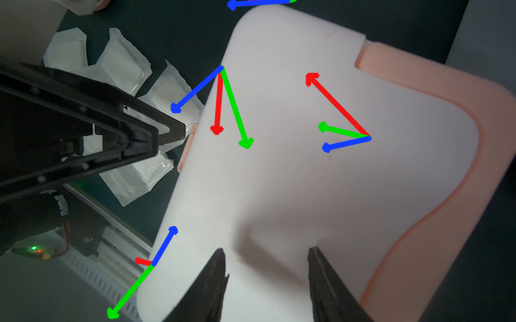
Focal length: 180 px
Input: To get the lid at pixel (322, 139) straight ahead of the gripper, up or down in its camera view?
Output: Shift up, then it points at the lid at pixel (322, 139).
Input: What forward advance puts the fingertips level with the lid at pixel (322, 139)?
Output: 3.1 cm.
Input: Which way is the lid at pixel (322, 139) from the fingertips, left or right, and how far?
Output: 3.2 cm right, more or less.
